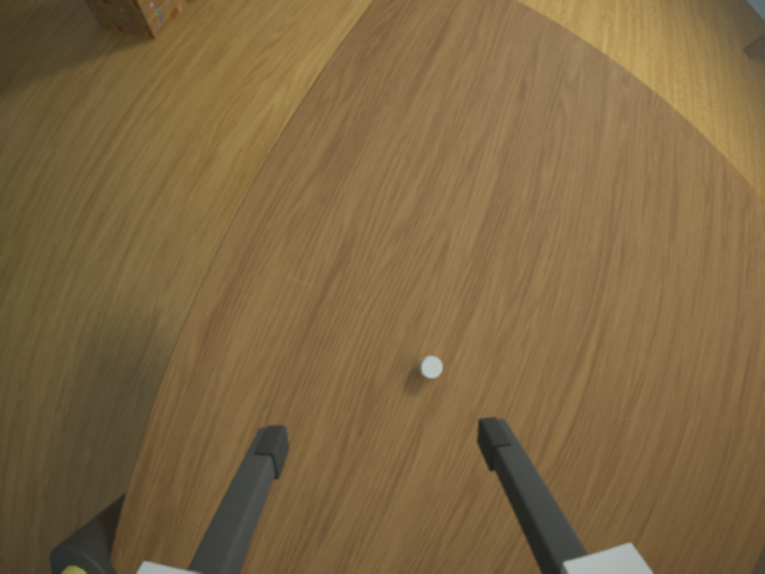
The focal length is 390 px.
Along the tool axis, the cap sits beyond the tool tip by 6.6 in.
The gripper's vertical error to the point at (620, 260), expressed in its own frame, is 2.2 in up.
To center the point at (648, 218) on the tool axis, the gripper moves 13.6 in to the right and 4.3 in up.
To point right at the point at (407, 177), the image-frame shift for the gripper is up.
